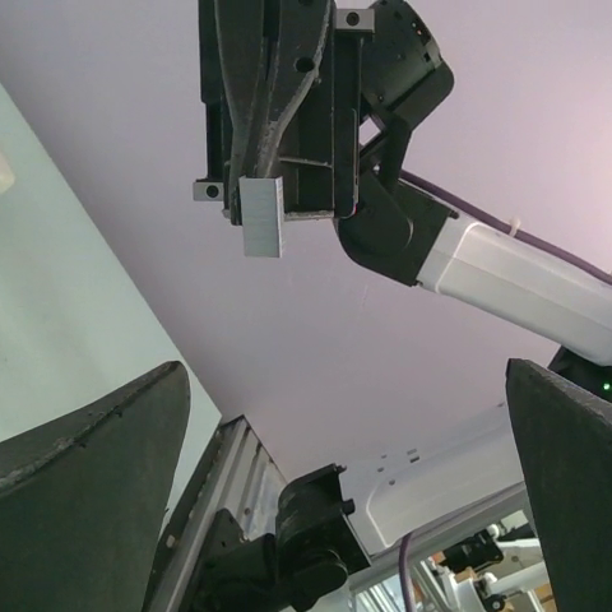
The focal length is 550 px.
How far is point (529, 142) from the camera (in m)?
0.699
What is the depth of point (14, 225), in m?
0.498
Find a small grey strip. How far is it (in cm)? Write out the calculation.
Position in the image: (262, 218)
Endpoints: (259, 179), (265, 256)
Span in the image = √((265 − 259)² + (256 − 179)²) = 77 px
Actual span ≈ 2.5 cm
Depth = focal length × actual span / span in the image = 550 × 2.5 / 77 = 17.9 cm
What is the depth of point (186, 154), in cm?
69.1
